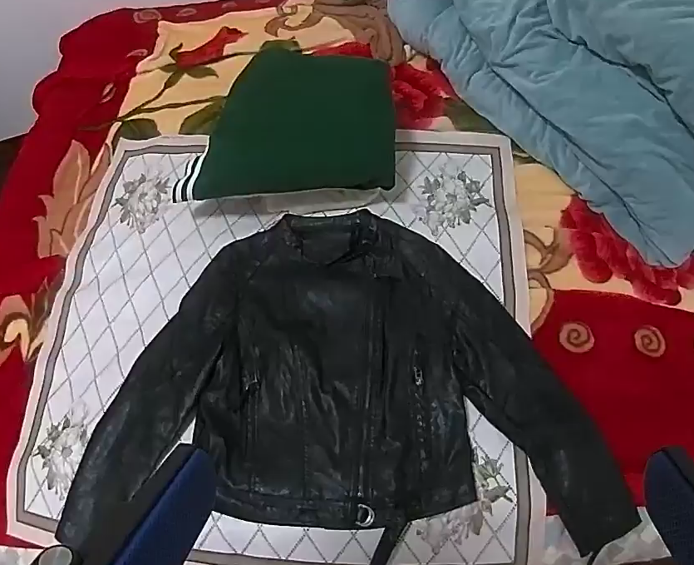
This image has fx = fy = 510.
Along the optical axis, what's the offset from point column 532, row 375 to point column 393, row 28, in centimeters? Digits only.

44.3

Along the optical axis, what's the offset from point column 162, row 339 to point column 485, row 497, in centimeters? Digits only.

-16.5

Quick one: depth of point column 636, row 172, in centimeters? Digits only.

79.7

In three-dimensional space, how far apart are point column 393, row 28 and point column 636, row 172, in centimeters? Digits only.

69.7

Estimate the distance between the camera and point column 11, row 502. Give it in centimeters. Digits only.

70.1

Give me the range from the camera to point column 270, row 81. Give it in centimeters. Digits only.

89.5

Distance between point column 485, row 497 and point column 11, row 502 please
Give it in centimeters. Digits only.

80.1

